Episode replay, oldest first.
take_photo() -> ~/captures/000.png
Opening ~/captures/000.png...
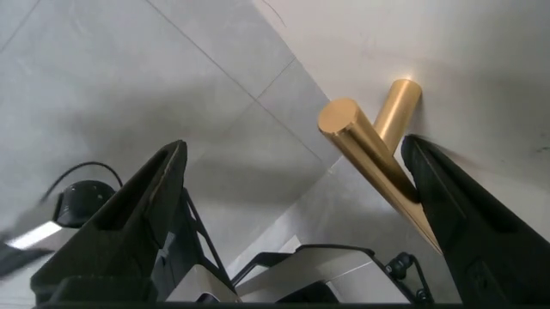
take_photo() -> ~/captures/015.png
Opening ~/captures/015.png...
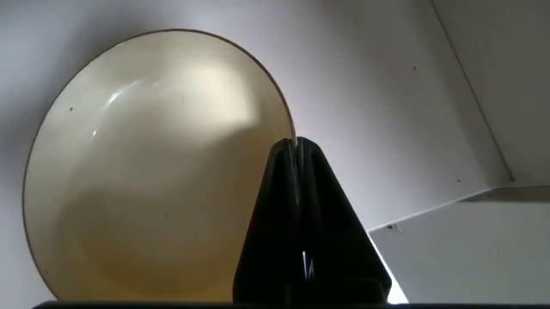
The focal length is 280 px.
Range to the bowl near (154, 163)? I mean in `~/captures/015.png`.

16.4 centimeters

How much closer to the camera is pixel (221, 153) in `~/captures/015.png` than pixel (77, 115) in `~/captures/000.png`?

38.9 centimeters

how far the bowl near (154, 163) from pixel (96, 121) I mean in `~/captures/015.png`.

4.0 centimeters

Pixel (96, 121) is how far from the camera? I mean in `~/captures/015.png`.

16.0 centimeters

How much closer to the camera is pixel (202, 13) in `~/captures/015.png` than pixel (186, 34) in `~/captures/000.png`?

34.0 centimeters

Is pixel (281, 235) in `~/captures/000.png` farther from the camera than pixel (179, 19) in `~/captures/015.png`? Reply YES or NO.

YES

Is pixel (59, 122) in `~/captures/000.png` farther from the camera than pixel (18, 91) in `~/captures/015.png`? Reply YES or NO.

YES

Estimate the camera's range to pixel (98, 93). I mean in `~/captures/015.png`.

15.7 centimeters

